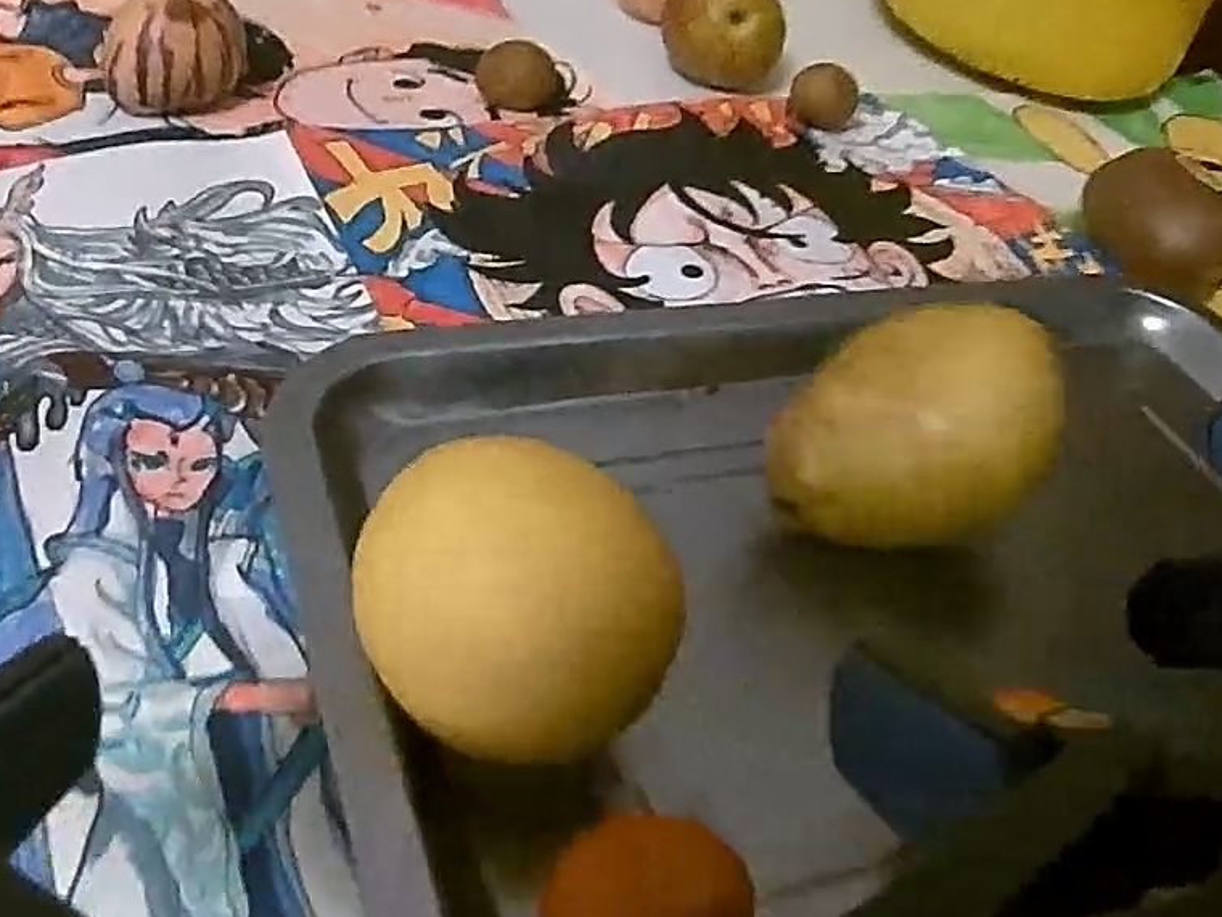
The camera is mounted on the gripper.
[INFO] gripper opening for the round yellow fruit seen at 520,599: 0.058 metres
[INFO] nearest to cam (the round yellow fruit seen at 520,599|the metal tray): the round yellow fruit
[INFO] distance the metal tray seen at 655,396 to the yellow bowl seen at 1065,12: 0.324 metres
